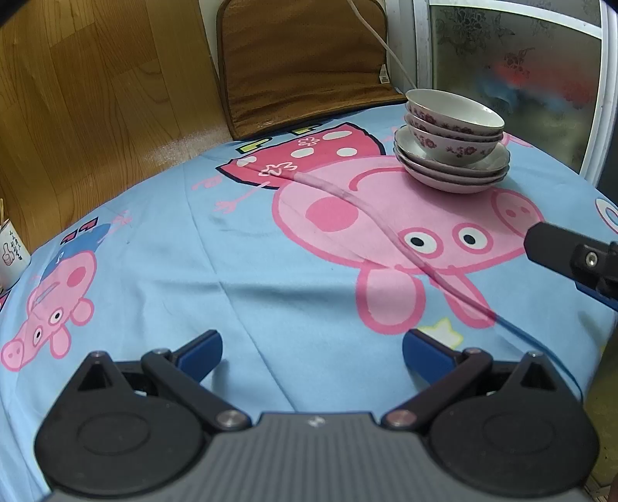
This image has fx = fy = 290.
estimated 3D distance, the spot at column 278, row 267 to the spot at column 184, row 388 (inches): 5.1
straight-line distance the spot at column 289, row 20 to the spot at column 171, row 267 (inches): 18.5
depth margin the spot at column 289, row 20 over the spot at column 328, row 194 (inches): 4.7
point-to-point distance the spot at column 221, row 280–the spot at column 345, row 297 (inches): 3.4
